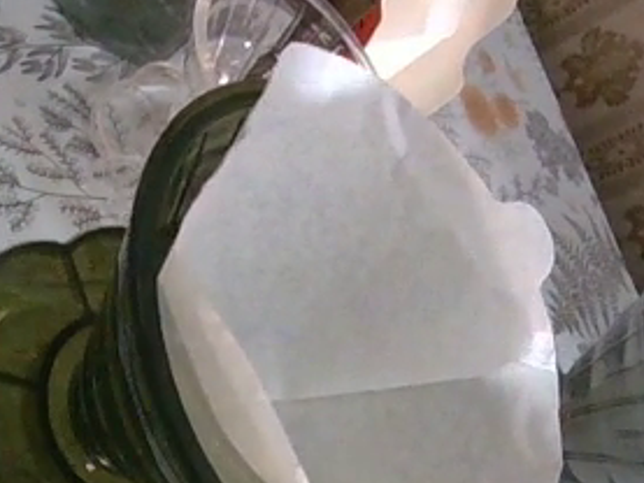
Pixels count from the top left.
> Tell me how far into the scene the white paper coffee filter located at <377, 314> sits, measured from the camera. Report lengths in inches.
6.4 inches
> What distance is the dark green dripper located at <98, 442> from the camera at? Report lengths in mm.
202 millimetres
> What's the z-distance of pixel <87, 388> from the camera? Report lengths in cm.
20.1 centimetres
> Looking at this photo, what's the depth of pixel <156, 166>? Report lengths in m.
0.159 metres
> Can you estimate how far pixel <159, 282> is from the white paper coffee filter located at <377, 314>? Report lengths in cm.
4.5 centimetres
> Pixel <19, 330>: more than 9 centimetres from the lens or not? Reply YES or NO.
YES
